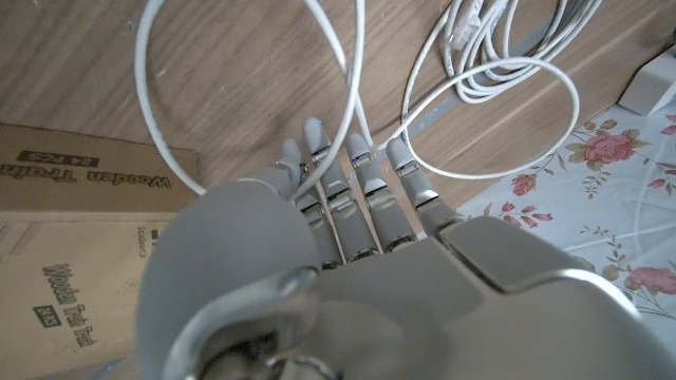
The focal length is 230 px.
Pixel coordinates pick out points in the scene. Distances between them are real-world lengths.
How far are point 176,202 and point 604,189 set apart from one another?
0.572 m

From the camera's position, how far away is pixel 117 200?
0.136 m

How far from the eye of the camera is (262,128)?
0.202 m

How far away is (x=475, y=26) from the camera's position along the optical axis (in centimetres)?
17.8

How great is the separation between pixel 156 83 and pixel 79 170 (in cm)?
6.5

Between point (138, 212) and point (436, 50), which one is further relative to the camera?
point (436, 50)

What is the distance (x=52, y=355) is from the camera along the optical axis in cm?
19.7

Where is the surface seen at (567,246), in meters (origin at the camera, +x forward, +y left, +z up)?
(0.361, -0.362, -0.072)

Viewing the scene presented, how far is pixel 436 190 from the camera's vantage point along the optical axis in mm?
390

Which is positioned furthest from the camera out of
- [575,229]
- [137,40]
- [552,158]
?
[552,158]

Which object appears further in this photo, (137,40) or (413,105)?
(413,105)

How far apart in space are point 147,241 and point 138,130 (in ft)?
0.243

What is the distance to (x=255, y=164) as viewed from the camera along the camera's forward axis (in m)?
0.224

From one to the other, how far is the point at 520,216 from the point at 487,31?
0.328 meters

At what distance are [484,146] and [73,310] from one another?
475 mm

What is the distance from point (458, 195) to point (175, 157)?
1.431 feet

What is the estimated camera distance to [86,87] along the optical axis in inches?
5.59

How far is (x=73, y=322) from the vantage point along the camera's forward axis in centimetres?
17.9

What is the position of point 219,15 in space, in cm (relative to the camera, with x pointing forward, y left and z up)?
(14.3, 6.9, 10.1)

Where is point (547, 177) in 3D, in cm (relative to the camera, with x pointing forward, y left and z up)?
(41.7, -38.1, 2.9)

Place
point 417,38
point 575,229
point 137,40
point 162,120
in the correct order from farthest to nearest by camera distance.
1. point 575,229
2. point 417,38
3. point 162,120
4. point 137,40

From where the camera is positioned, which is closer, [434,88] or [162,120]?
[162,120]

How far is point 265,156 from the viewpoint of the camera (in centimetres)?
22.2
